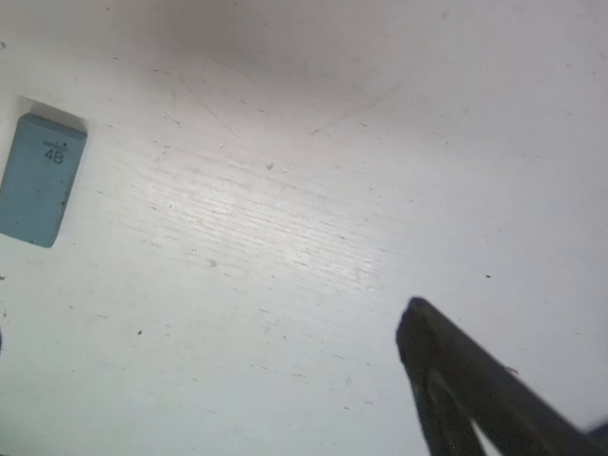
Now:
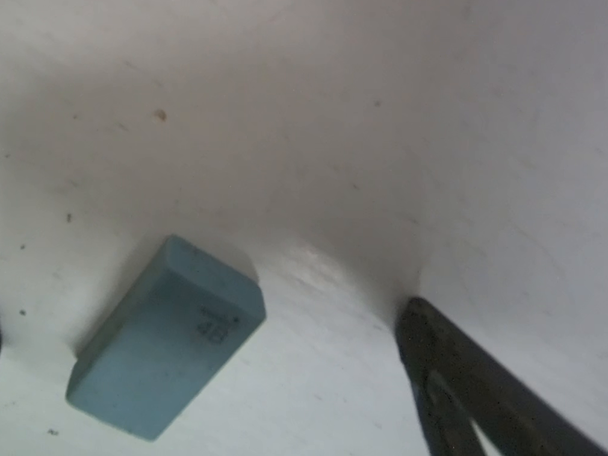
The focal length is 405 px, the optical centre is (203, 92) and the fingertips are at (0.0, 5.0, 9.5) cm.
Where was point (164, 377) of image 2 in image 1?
[38, 194]
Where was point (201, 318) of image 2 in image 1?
[45, 148]
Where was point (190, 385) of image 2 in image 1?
[56, 197]
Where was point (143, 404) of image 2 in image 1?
[34, 217]
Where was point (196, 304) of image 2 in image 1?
[40, 139]
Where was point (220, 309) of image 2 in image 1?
[54, 140]
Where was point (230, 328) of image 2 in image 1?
[64, 151]
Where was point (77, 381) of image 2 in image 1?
out of view
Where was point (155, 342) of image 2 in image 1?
[26, 171]
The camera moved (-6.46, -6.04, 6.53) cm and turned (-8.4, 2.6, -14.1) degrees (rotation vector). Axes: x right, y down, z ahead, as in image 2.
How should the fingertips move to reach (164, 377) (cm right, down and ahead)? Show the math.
Match in image 1: (38, 194)
Lens distortion: small
With the camera's turn undone = (38, 194) rotated by (8.4, -2.6, 14.1) degrees = (7, 90)
Parallax in y = 90 - 377 = -287 px
Pixels from centre = 90 - 92 = -2 px
Depth = (focal length * move down - pixels from centre * move ahead) / parallax = (405 * (-6.04) - (-2) * 6.53) / (-287) = (-2446.2 - (-13.06)) / (-287) = -2433.14 / (-287) = 8.5 cm
Right of the camera ≈ -0.8 cm
Down from the camera ≈ 5.6 cm
From the fingertips = (right, down, depth) - fingertips = (-0.8, 5.6, 8.5) - (0.0, 5.0, 9.5) = (-0.8, 0.6, -1.0) cm
Is that point where the fingertips would close? yes
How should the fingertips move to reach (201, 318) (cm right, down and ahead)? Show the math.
Match in image 1: (45, 148)
Lens distortion: small
With the camera's turn undone = (45, 148) rotated by (8.4, -2.6, 14.1) degrees = (22, 46)
Parallax in y = 46 - 318 = -272 px
Pixels from centre = 46 - 92 = -46 px
Depth = (focal length * move down - pixels from centre * move ahead) / parallax = (405 * (-6.04) - (-46) * 6.53) / (-272) = (-2446.2 - (-300.38)) / (-272) = -2145.82 / (-272) = 7.9 cm
Right of the camera ≈ 0.0 cm
Down from the camera ≈ 4.1 cm
From the fingertips = (right, down, depth) - fingertips = (0.0, 4.1, 7.9) - (0.0, 5.0, 9.5) = (0.0, -0.9, -1.6) cm
Is that point where the fingertips would close? maybe
